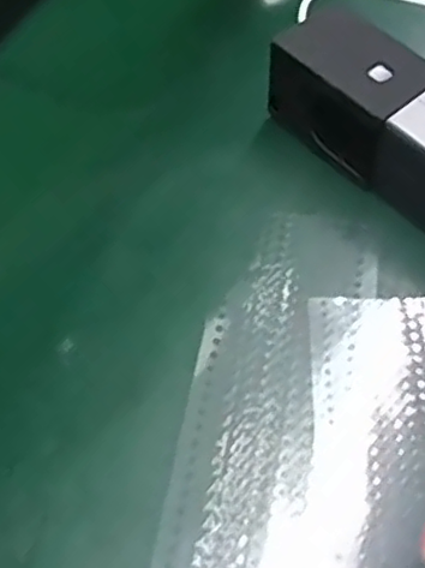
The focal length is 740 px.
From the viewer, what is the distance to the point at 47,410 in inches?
13.47

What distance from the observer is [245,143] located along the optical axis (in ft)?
1.415

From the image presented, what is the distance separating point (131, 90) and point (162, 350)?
0.643 feet

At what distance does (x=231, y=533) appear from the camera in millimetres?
315

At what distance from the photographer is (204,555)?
311mm

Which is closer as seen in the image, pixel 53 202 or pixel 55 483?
pixel 55 483

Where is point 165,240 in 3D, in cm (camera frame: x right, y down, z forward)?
(-2.5, -2.4, 40.3)

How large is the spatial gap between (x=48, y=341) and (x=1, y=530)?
82 mm

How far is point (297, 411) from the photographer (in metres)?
0.343

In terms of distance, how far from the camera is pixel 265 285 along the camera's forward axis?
0.375 meters

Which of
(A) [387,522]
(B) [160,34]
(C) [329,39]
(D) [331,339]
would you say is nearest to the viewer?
(A) [387,522]

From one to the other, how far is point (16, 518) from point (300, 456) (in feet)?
0.386

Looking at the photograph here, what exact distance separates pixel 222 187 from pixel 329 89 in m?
0.084

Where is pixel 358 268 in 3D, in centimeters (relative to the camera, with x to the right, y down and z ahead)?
(7.5, -0.8, 37.8)

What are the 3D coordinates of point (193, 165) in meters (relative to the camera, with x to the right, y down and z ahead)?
(-0.011, -0.070, 0.433)

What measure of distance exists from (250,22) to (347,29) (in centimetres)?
9.7

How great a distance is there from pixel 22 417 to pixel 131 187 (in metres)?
0.148

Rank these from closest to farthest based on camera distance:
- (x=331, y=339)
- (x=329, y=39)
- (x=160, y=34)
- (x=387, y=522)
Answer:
(x=387, y=522) < (x=331, y=339) < (x=329, y=39) < (x=160, y=34)

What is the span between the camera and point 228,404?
13.56 inches

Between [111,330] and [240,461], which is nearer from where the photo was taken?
[240,461]

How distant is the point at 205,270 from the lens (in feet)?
1.272

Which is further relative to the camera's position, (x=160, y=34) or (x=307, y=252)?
(x=160, y=34)

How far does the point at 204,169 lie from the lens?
1.405ft
